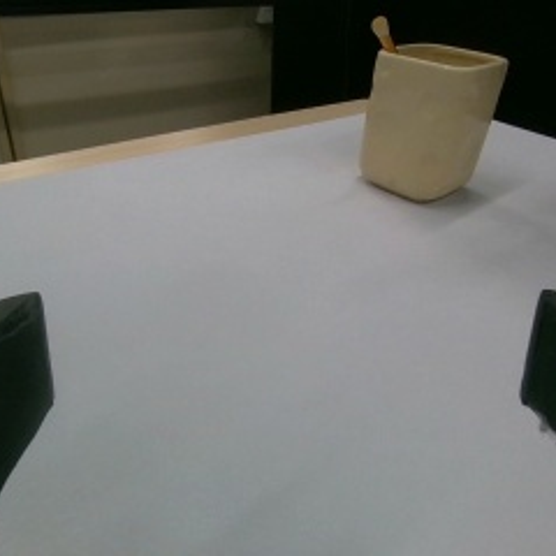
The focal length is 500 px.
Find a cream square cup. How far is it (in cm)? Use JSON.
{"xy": [436, 82], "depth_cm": 36.9}
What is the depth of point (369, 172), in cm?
44.1
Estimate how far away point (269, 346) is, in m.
0.27
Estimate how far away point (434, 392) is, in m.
0.25
